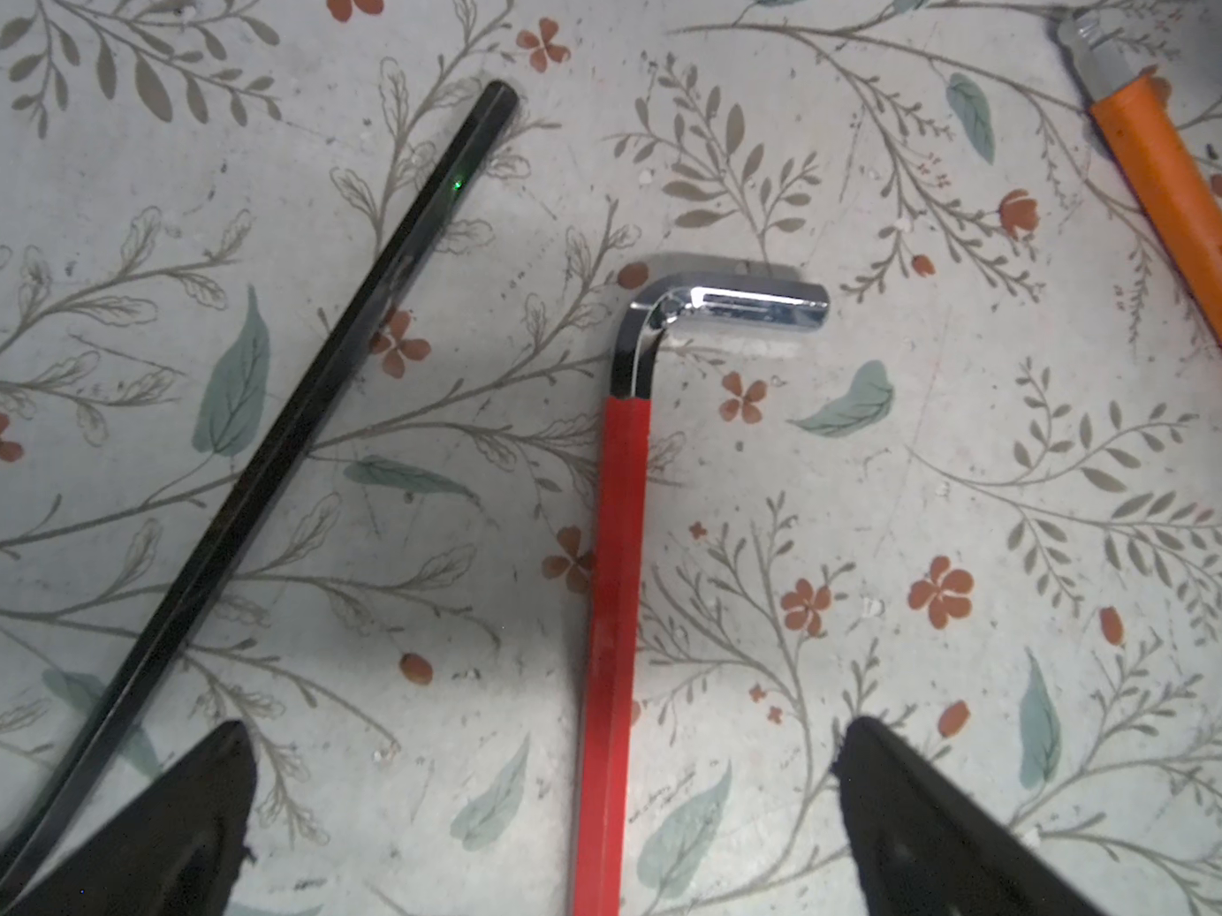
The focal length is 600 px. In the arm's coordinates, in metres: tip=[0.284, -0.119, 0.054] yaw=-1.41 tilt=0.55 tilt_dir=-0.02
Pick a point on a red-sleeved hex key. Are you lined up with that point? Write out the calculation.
Red-sleeved hex key: pixel (620, 572)
Spot straight below the gripper: (520, 664)
Gap right in the image ≈ 0.022 m
Gap up in the image ≈ 0.021 m
Image right, in the arm's axes = (cos(yaw), sin(yaw)) = (cos(-1.41), sin(-1.41)) = (0.160, -0.987)
Image up, in the arm's axes = (-sin(yaw), cos(yaw)) = (0.987, 0.160)
Move = gap right × image right + gap up × image up = 0.022 × (0.160, -0.987) + 0.021 × (0.987, 0.160) = (0.024, -0.018) m
Target = tip + move = (0.284, -0.119) + (0.024, -0.018) = (0.308, -0.137) m
Distance to move = √(0.024² + (-0.018)²) = 0.030 m
Lined up (within 0.02 m)? 0.030 ≥ 0.02, so no
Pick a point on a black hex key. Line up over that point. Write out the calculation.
Black hex key: pixel (293, 453)
Spot straight below the gripper: (520, 664)
Gap right in the image ≈ -0.049 m
Gap up in the image ≈ 0.045 m
Image right, in the arm's axes = (cos(yaw), sin(yaw)) = (cos(-1.41), sin(-1.41)) = (0.160, -0.987)
Image up, in the arm's axes = (-sin(yaw), cos(yaw)) = (0.987, 0.160)
Move = gap right × image right + gap up × image up = -0.049 × (0.160, -0.987) + 0.045 × (0.987, 0.160) = (0.037, 0.056) m
Target = tip + move = (0.284, -0.119) + (0.037, 0.056) = (0.321, -0.063) m
Distance to move = √(0.037² + 0.056²) = 0.067 m
Lined up before moving (within 0.02 m)? 0.067 ≥ 0.02, so no
